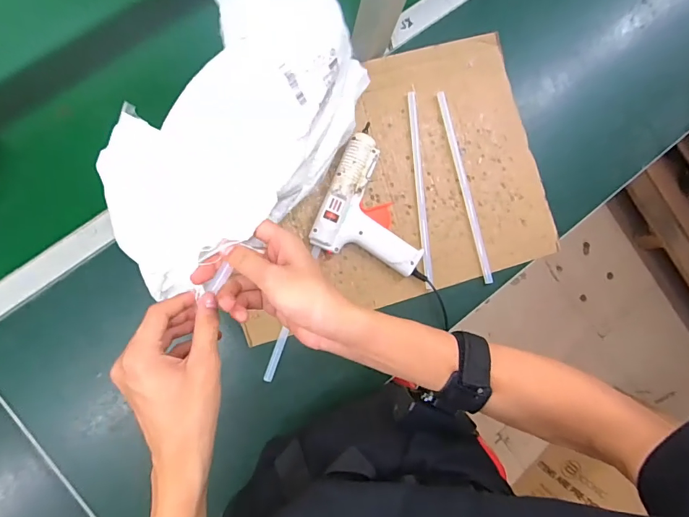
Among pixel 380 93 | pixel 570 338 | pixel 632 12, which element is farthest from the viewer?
pixel 570 338

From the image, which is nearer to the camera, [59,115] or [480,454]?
[480,454]

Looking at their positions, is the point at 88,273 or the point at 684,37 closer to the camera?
the point at 88,273

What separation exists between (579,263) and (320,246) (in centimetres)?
119.5

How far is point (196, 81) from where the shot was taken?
0.343 meters

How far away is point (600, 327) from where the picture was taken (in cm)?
145.5

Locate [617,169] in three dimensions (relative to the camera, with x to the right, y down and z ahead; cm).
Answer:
(45.3, -14.7, 70.4)

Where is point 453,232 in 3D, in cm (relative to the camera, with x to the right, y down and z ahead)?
(16.8, -3.9, 65.2)

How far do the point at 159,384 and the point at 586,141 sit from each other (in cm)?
75.4

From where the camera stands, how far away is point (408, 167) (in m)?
0.647

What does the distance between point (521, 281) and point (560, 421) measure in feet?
3.858

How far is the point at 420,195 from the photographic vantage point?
0.636 metres

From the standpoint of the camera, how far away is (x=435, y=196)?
646 millimetres

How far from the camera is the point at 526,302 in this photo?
1.423 metres

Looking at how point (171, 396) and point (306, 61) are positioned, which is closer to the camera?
point (171, 396)

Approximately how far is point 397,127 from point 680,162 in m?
1.137

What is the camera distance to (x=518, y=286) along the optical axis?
1422mm

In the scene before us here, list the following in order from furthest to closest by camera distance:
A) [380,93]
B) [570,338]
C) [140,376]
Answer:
[570,338] > [380,93] > [140,376]

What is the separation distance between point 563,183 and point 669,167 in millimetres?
845

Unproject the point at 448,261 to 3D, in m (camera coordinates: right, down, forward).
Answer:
(0.157, 0.005, 0.643)

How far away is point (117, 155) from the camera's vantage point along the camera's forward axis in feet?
1.039

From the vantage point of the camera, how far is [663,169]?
1.309 metres

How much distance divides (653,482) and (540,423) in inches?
3.37
